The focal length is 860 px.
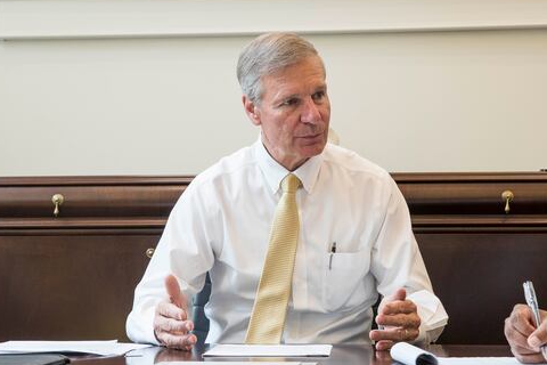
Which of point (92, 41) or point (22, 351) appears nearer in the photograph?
point (22, 351)

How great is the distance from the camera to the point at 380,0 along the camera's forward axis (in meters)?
3.33

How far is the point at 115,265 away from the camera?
111 inches

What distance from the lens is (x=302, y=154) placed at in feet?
7.85

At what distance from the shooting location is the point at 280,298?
223 centimetres

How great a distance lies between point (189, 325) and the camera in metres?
1.86

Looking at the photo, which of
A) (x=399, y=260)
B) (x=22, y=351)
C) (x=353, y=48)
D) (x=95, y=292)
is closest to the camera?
(x=22, y=351)

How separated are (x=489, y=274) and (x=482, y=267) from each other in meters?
0.03

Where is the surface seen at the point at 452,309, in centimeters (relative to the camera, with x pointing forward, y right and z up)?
(269, 56, -40)

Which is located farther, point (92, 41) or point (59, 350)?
point (92, 41)

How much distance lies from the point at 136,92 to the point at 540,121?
5.20 feet

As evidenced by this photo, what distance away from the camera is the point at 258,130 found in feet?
11.1

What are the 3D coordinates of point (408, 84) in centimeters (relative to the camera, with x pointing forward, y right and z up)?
(332, 52, 38)

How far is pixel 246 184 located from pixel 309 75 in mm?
355

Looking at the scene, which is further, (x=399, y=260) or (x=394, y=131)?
(x=394, y=131)

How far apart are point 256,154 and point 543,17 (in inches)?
55.7

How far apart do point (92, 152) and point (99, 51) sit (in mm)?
406

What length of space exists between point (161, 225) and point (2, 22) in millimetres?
1291

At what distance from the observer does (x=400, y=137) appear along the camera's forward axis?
331 centimetres

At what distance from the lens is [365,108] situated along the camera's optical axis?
10.9 ft

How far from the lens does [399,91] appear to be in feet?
10.9

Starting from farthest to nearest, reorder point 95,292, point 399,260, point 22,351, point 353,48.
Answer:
point 353,48
point 95,292
point 399,260
point 22,351

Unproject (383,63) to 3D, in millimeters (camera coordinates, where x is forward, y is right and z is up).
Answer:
(3336, 427, 463)
